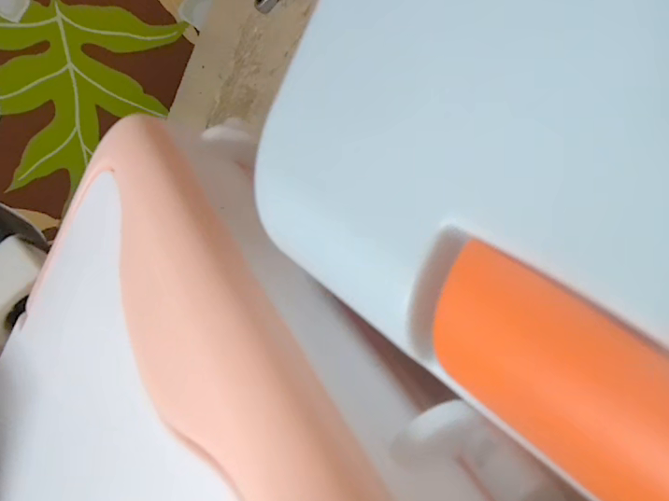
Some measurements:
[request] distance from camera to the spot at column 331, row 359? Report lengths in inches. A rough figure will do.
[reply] 4 in
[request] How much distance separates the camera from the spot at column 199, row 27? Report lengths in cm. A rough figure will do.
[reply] 79 cm
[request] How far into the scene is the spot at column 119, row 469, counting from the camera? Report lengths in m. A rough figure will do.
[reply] 0.14 m
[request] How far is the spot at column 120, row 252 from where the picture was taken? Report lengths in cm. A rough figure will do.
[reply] 16 cm
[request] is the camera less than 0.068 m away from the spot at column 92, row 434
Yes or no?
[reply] No
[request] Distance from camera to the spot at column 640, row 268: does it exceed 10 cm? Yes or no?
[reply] No
